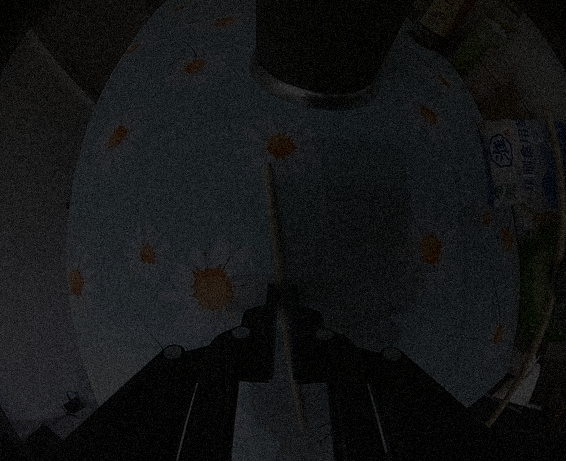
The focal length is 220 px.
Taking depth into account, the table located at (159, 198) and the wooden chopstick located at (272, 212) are 81mm apart.
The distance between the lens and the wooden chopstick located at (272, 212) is 135mm.
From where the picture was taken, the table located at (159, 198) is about 134mm away.
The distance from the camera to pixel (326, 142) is 144mm.
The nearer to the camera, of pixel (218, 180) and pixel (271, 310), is pixel (271, 310).
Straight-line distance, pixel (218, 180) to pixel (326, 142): 80mm.
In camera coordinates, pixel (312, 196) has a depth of 139mm.
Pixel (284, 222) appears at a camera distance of 136mm.
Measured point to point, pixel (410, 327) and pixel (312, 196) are 118mm apart.
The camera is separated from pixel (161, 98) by 145mm.
